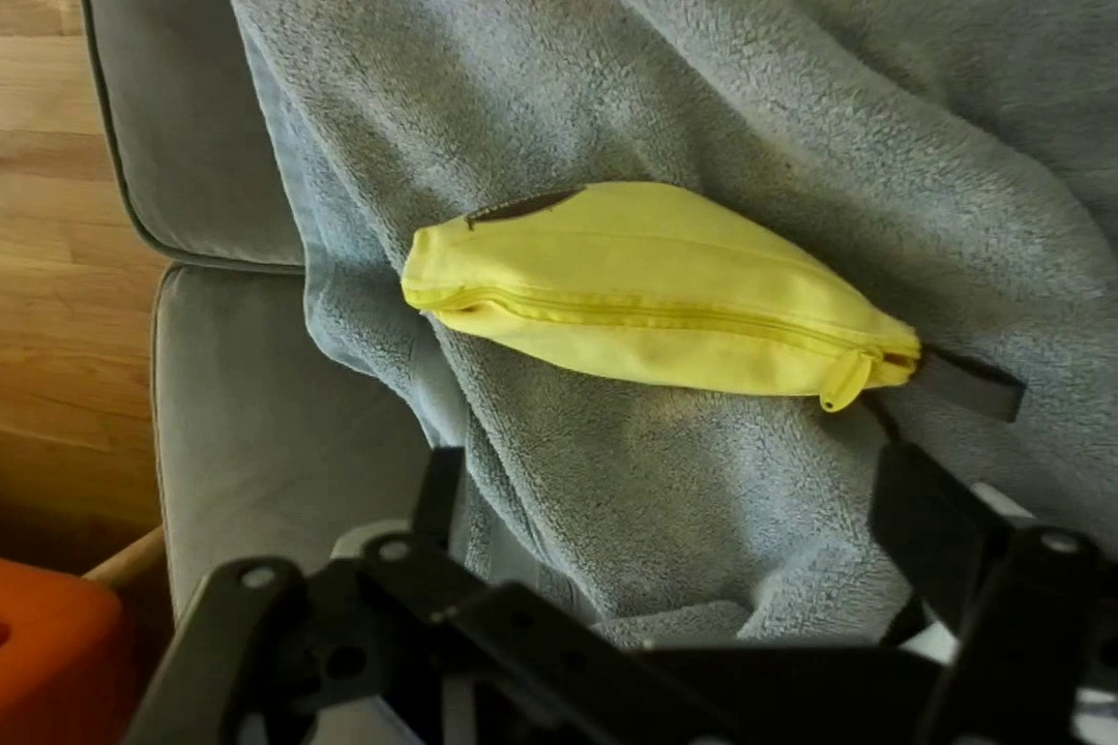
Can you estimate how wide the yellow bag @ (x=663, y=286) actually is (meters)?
0.081
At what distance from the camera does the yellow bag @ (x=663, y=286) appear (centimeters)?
28.7
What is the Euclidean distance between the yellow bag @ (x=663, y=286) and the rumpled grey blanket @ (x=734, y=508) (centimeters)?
11.5
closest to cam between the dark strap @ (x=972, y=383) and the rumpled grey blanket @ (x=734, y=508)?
dark strap
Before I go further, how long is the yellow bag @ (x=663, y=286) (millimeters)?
194
